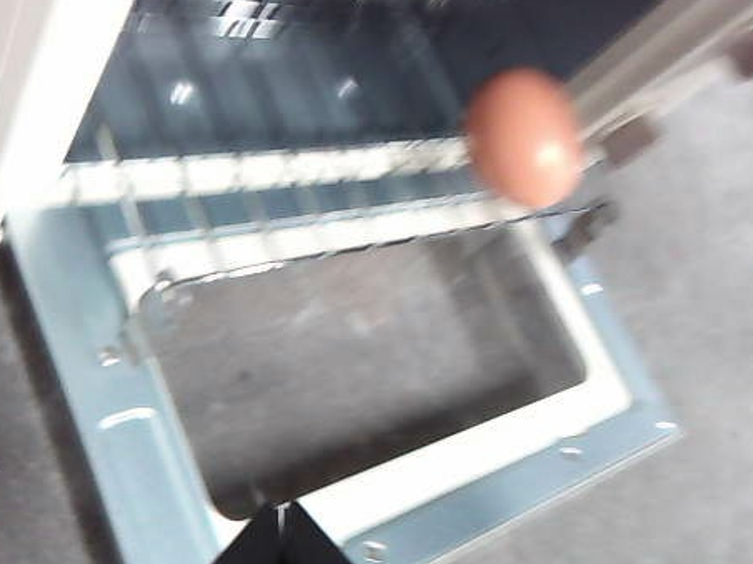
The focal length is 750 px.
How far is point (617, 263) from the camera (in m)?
0.501
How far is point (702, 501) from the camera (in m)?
0.446
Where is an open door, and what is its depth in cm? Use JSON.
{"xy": [468, 491], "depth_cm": 30.5}
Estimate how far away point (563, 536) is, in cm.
38.0
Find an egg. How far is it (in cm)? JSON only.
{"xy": [523, 138], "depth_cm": 32.8}
